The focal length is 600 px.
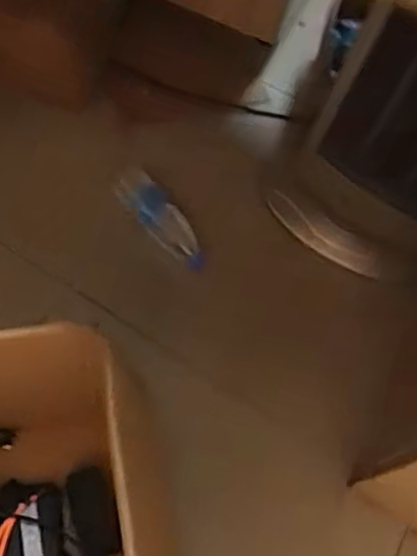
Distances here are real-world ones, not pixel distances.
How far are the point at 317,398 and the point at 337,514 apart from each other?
175 millimetres

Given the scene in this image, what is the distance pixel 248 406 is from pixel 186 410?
101mm

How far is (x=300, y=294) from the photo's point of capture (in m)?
1.028

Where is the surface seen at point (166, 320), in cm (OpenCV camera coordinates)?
(-7.2, 7.0, 100.6)

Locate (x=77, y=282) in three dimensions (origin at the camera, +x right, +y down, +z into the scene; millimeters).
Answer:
(-225, 7, 1012)

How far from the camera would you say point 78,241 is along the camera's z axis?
3.368ft

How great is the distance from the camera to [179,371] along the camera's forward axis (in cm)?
99.7

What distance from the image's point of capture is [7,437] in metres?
0.832

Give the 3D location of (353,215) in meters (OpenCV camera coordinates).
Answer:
(0.244, -0.107, 1.026)

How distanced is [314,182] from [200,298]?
0.292m

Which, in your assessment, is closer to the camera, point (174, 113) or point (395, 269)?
point (395, 269)

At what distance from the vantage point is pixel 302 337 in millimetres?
992

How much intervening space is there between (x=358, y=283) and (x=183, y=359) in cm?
31.6

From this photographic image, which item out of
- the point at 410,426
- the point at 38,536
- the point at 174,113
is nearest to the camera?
the point at 38,536

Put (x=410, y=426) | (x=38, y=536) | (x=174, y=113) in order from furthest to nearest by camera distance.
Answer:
(x=174, y=113) → (x=410, y=426) → (x=38, y=536)

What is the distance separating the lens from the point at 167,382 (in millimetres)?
995

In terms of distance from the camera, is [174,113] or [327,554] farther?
[174,113]

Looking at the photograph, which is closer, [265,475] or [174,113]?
[265,475]

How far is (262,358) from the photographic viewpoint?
0.996 m

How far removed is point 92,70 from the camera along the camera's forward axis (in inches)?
41.72

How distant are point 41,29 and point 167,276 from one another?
1.595 ft

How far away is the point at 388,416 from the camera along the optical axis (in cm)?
97.1

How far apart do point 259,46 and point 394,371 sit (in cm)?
70.8
